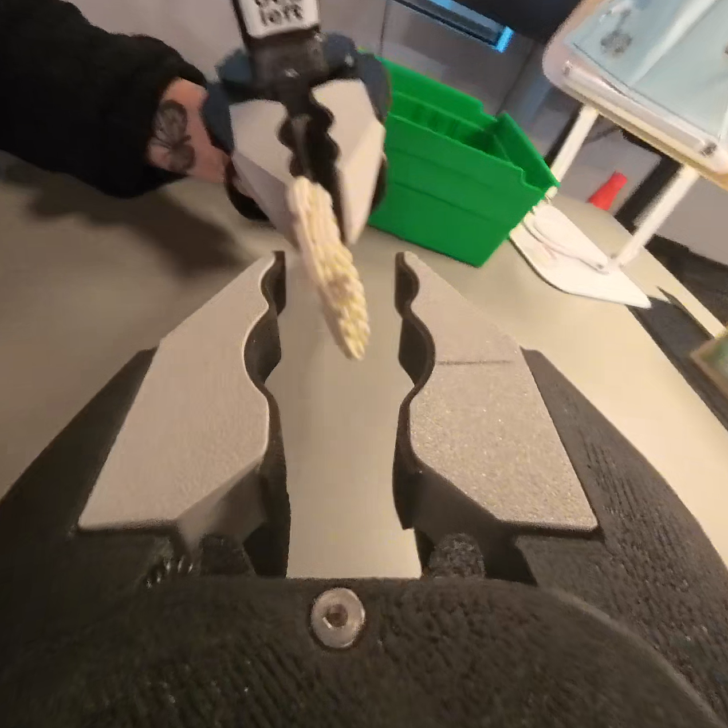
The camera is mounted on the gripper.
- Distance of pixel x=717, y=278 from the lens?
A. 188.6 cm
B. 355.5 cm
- B
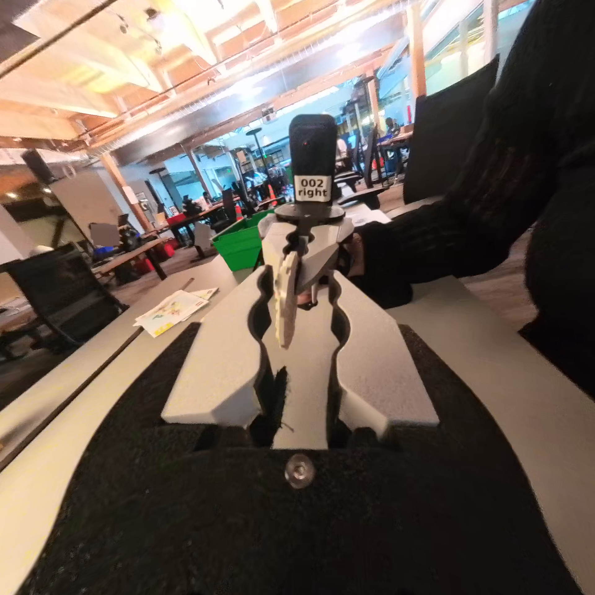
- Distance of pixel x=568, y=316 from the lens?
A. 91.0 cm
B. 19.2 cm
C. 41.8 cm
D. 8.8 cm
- B
